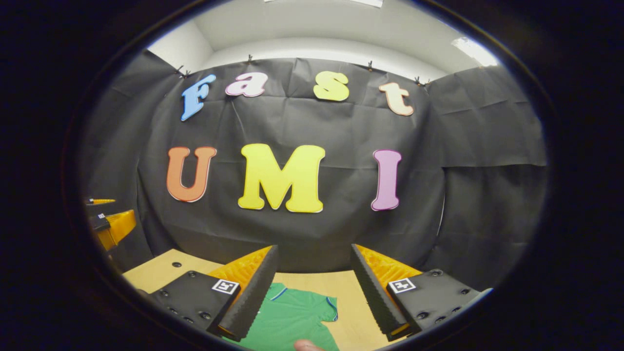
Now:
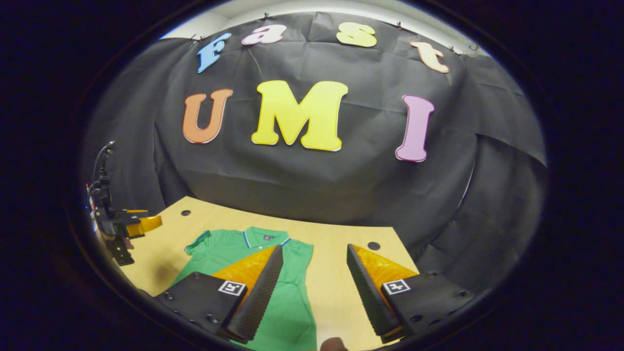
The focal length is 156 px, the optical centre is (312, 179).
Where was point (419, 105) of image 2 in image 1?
[388, 157]
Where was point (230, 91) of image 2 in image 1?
[214, 151]
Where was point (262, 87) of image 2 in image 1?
[246, 150]
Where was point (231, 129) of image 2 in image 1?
[217, 191]
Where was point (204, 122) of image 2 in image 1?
[189, 180]
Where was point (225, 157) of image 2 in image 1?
[212, 217]
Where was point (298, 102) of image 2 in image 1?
[281, 168]
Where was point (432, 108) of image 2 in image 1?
[399, 157]
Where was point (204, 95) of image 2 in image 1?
[187, 150]
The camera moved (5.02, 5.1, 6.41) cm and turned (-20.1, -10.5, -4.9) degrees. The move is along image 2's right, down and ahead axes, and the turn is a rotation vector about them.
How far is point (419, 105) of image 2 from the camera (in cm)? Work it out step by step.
Same point in image 1: (388, 157)
Lens distortion: too large to triangulate
Estimated depth ≈ 45.6 cm
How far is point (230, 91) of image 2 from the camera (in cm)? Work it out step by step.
Same point in image 1: (214, 151)
Lens distortion: too large to triangulate
Estimated depth ≈ 53.0 cm
